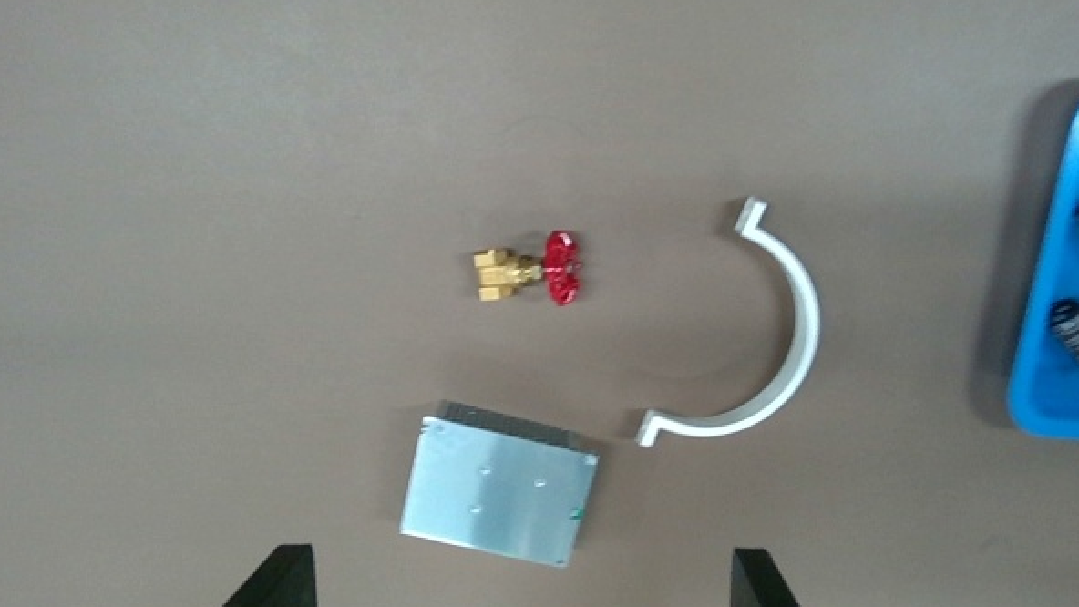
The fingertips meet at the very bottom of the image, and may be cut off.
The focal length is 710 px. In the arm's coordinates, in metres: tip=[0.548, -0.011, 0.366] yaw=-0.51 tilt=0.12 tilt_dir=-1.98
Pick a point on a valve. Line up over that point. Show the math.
Valve: at (507, 270)
Going straight down, the gripper lands at: (546, 298)
Offset right in the picture ~ -0.027 m
Offset up in the picture ~ 0.025 m
Picture right, in the arm's axes = (cos(yaw), sin(yaw)) = (cos(-0.51), sin(-0.51)) = (0.873, -0.488)
Picture up, in the arm's axes = (-sin(yaw), cos(yaw)) = (0.488, 0.873)
Move = offset right * picture right + offset up * picture up = -0.027 * (0.873, -0.488) + 0.025 * (0.488, 0.873) = (-0.011, 0.035) m
Goal = tip + move = (0.548, -0.011) + (-0.011, 0.035) = (0.537, 0.024) m
Length of the move = sqrt((-0.011)**2 + 0.035**2) = 0.037 m
Lined up to begin with (within 0.02 m)? 0.037 >= 0.02, so no
